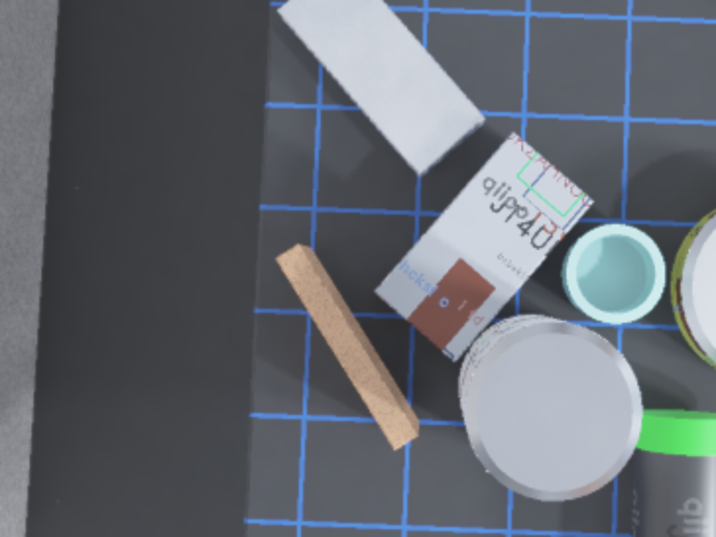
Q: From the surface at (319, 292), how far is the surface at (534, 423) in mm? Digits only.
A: 116
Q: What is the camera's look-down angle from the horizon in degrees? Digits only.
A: 87
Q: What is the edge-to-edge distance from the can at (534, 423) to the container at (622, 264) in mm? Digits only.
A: 8
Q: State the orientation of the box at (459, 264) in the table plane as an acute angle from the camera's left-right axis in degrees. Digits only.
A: 49
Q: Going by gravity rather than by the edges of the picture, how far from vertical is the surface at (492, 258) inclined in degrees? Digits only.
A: 90
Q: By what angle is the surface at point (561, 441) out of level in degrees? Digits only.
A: 0
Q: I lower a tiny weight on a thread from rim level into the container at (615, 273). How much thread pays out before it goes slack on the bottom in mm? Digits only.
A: 22
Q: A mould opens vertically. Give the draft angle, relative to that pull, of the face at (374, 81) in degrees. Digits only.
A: 90
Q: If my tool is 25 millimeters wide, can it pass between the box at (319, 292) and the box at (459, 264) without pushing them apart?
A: no
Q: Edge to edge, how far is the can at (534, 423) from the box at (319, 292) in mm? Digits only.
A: 21
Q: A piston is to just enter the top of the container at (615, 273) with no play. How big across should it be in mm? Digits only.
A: 35
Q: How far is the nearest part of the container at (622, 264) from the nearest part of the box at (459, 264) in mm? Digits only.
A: 7
